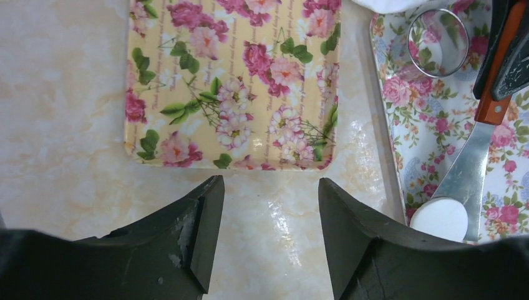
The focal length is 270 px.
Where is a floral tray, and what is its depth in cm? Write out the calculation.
Pixel: (232, 105)
Edges: (126, 80), (336, 86)
Size in the image = √((336 − 126)² + (86 − 80)²) = 210 px
Actual size ≈ 21.4 cm
Distance from the camera = focal length × actual size ÷ size in the image = 270 × 21.4 ÷ 210 = 27.5 cm
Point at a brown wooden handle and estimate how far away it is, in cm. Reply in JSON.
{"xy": [491, 110], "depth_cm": 25.7}
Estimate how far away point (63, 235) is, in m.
0.272
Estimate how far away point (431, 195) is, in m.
0.309
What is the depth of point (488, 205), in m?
0.315
